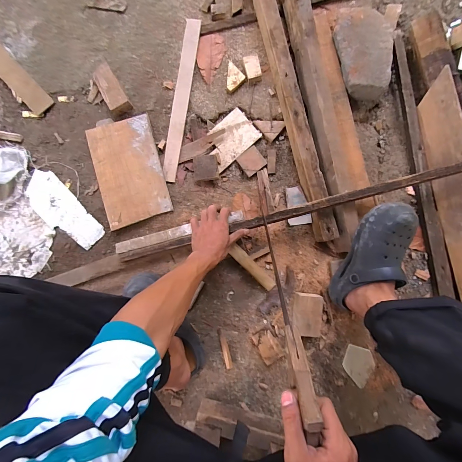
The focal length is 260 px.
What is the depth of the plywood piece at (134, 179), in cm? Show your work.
Endpoints: (114, 121), (141, 221)
Actual size ≈ 27.0 cm
Size in the image = √((141 − 114)² + (221 − 121)²) = 104 px
Depth = focal length × actual size / size in the image = 260 × 27.0 / 104 = 67.5 cm
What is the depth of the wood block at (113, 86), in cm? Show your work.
Endpoints: (97, 66), (124, 114)
Actual size ≈ 14.3 cm
Size in the image = √((124 − 97)² + (114 − 66)²) = 55 px
Depth = focal length × actual size / size in the image = 260 × 14.3 / 55 = 67.6 cm
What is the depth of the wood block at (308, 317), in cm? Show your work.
Endpoints: (308, 293), (308, 337)
Actual size ≈ 10.8 cm
Size in the image = 337 − 293 = 44 px
Depth = focal length × actual size / size in the image = 260 × 10.8 / 44 = 63.8 cm
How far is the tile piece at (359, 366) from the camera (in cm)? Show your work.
Endpoints: (369, 349), (357, 386)
Actual size ≈ 9.6 cm
Size in the image = √((369 − 357)² + (386 − 349)²) = 39 px
Depth = focal length × actual size / size in the image = 260 × 9.6 / 39 = 64.0 cm
